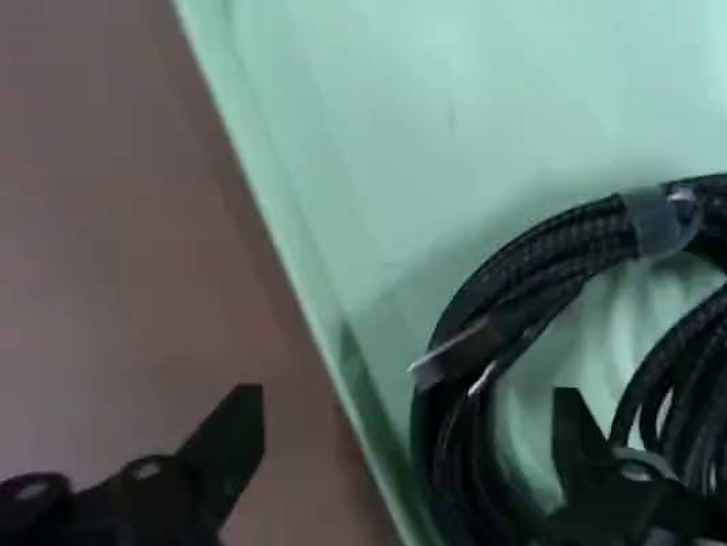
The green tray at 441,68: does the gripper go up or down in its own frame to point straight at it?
Up.

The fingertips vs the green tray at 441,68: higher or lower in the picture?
Lower.

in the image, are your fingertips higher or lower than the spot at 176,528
Higher.

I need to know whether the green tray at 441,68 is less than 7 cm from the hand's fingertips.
No.

